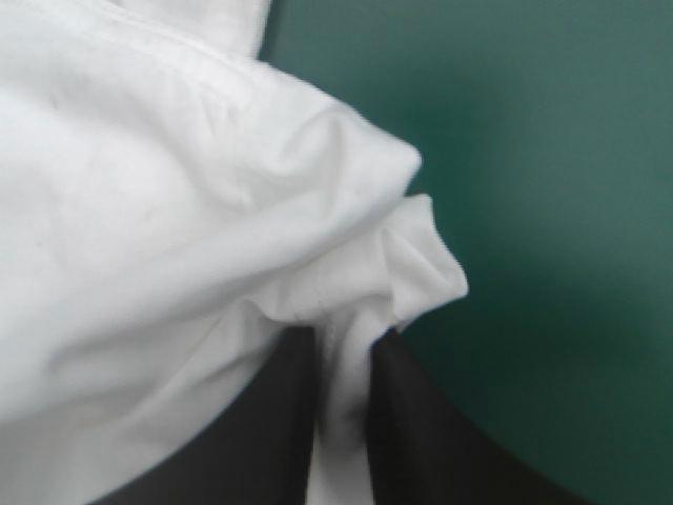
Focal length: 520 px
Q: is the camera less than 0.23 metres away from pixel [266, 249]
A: Yes
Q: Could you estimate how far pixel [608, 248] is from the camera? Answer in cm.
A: 11.2 centimetres
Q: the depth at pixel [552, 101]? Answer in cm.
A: 10.8 centimetres
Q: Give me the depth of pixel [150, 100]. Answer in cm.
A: 11.2 centimetres
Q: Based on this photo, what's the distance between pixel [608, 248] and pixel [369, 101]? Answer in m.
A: 0.060 metres
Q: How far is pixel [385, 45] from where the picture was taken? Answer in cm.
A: 11.2 centimetres
